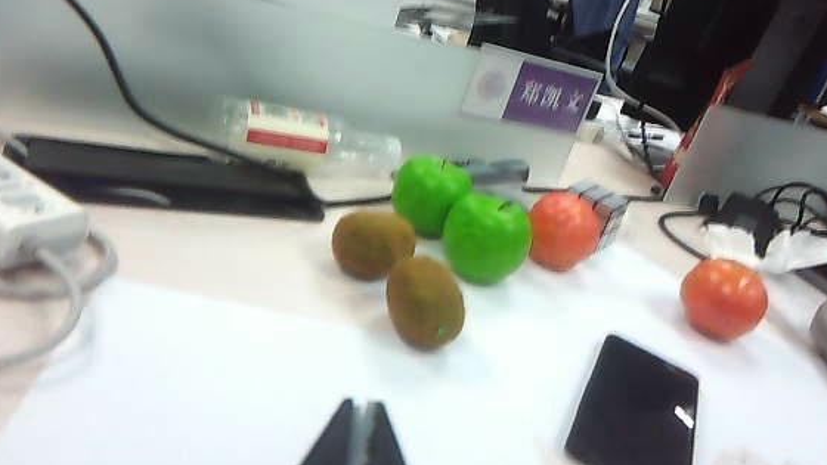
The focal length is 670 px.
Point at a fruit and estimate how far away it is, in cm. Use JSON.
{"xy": [423, 293], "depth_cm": 47.5}
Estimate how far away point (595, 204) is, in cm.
74.6
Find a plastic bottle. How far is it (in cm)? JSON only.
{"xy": [304, 140], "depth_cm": 67.4}
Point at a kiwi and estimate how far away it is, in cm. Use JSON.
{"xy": [371, 238], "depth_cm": 53.5}
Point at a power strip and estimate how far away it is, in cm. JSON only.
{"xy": [3, 211], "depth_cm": 41.8}
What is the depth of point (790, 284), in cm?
85.2
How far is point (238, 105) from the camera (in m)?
0.65
